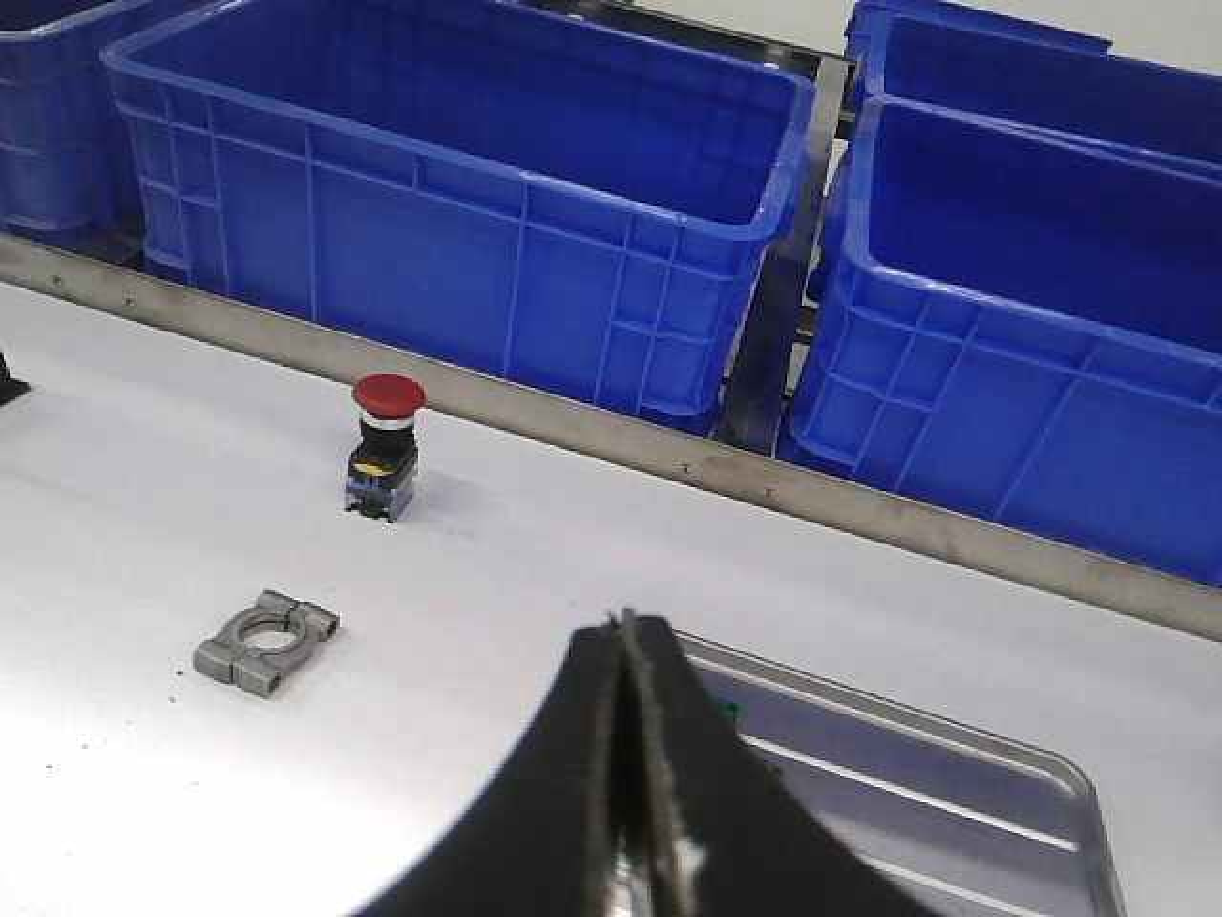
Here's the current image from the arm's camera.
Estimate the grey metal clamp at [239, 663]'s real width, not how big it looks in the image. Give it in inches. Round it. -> Approximately 2 in.
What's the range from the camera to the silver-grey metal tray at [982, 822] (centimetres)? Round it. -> 43 cm, roughly.
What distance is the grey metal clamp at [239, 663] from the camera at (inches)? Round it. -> 16 in.
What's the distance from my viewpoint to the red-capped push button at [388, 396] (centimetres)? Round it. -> 51 cm, roughly.
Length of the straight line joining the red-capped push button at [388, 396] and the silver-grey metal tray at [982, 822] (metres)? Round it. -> Roughly 0.36 m.
